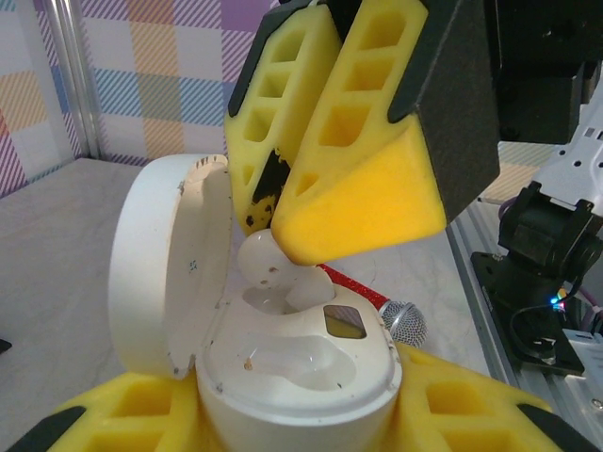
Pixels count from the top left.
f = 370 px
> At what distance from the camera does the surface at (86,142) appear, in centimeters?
About 78 cm
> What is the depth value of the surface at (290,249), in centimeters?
About 8 cm
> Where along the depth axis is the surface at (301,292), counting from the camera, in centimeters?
About 9 cm
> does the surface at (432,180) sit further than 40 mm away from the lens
Yep
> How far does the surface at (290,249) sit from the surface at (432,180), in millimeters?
About 33 mm
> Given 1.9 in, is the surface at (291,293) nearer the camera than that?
Nope
